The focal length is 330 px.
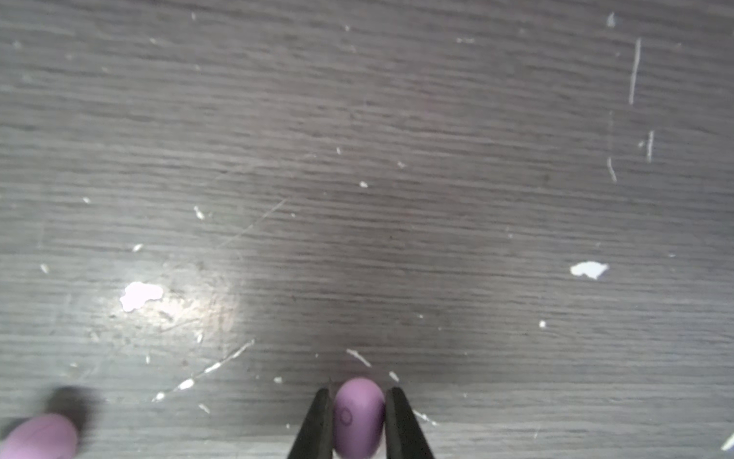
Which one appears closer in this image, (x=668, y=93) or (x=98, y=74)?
(x=98, y=74)

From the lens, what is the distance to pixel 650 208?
105 millimetres

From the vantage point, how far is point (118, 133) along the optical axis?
0.080 m

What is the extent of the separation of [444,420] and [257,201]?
3.58 inches

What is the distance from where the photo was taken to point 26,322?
0.286 feet

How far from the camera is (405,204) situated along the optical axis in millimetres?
93

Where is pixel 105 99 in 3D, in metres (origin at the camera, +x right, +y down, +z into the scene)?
(-0.064, -0.030, 0.078)

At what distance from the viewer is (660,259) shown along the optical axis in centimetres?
10.9

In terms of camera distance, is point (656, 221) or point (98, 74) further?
point (656, 221)

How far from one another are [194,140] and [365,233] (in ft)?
0.165

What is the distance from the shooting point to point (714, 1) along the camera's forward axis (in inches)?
3.62

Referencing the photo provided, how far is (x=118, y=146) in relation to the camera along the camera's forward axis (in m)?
0.080

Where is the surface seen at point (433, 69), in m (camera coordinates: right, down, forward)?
(0.018, -0.040, 0.086)

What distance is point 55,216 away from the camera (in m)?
0.082

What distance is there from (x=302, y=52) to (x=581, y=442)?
156 mm

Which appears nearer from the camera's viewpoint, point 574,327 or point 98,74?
point 98,74

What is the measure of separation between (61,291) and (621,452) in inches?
7.62
